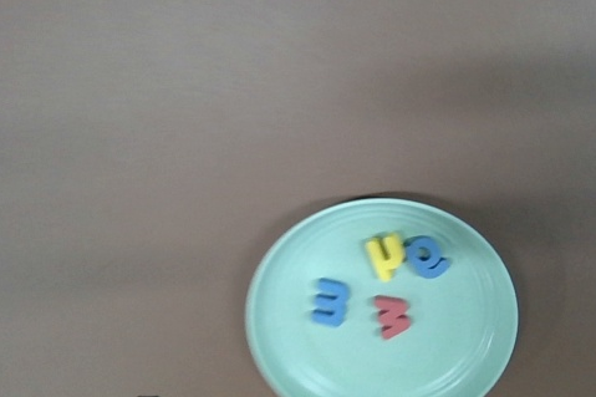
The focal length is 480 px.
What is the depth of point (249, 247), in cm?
37.1
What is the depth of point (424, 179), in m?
0.345
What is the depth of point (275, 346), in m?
0.383
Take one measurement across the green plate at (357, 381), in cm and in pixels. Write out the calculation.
Real span ≈ 19.9 cm
Edge pixels: (246, 316), (516, 316)
Span in pixels = 516 - 246 = 270 px
